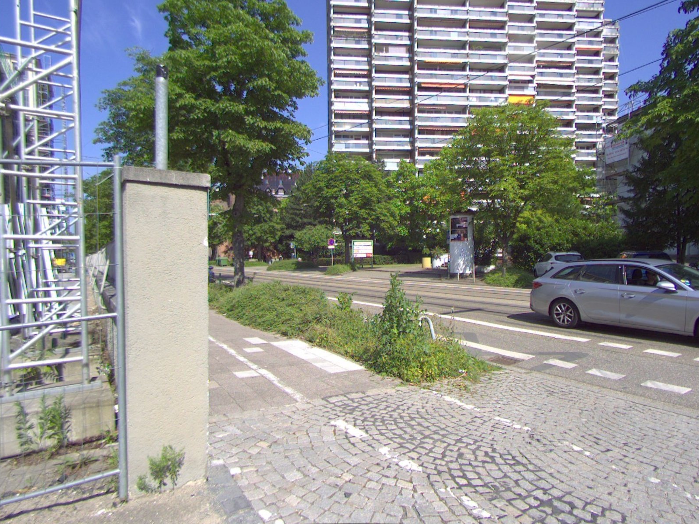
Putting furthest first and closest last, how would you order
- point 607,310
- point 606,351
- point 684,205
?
point 684,205
point 607,310
point 606,351

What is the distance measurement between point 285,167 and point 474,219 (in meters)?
18.4

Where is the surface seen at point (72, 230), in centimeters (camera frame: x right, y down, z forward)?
(-232, -25, 364)

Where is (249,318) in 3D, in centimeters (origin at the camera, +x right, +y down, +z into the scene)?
(-229, 124, 990)

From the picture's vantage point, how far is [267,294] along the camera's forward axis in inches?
411

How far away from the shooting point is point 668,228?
21.1 m

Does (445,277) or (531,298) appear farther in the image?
(445,277)

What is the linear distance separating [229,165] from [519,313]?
9.50 m

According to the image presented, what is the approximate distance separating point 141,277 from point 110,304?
220 mm

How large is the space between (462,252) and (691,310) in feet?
65.8

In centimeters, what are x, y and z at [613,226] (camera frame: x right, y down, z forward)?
(1720, -221, 2772)

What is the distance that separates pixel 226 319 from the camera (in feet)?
33.2

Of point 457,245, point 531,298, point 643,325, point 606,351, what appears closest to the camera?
point 606,351

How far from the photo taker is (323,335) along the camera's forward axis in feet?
25.6

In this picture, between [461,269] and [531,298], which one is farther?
[461,269]

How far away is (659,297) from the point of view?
297 inches

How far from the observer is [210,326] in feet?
29.9

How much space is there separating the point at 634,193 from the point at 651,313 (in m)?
17.9

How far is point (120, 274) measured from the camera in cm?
254

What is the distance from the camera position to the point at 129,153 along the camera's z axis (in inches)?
947

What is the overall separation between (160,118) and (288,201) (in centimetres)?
6153

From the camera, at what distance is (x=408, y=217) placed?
5347cm

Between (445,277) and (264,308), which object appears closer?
(264,308)
